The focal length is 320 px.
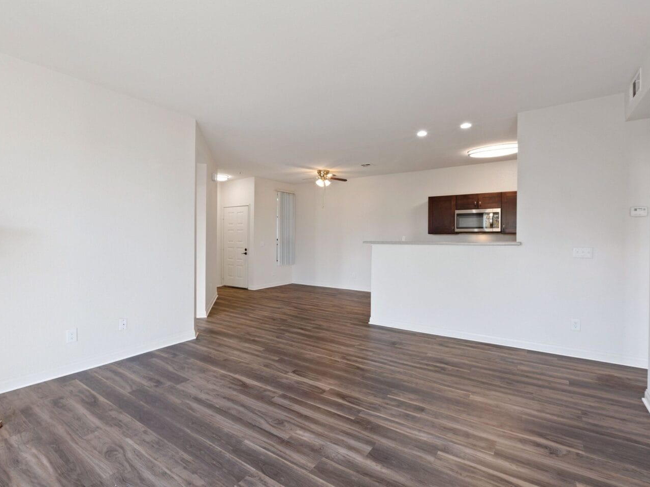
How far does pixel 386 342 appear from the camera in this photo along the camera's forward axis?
158 inches

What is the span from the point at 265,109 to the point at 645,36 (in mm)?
3289

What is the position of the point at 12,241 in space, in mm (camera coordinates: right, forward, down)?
(-2638, 2566, -15)

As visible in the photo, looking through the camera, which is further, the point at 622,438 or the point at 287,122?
the point at 287,122

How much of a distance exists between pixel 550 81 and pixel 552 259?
1.88 m

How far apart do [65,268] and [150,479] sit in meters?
2.18

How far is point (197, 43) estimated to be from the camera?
7.87 feet

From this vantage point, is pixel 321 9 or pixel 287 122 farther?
pixel 287 122

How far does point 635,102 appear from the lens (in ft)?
9.80

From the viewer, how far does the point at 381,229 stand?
24.6 ft

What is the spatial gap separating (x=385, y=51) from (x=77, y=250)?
10.8 ft

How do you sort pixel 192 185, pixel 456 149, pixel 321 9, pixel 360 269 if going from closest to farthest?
pixel 321 9, pixel 192 185, pixel 456 149, pixel 360 269

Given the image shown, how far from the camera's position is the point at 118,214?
3231 mm

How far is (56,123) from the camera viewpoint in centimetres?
279

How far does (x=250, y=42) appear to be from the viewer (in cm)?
240

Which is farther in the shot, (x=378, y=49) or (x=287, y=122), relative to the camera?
(x=287, y=122)

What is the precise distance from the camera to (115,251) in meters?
3.21

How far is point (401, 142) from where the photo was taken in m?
4.90

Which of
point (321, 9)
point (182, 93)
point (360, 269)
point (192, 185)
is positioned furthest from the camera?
point (360, 269)

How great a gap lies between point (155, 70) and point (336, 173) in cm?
483

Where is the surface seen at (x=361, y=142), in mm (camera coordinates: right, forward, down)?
(564, 4947, -1570)

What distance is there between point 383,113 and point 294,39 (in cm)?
169

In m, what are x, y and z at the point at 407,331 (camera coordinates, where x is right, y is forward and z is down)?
(1.16, 4.54, 1.25)
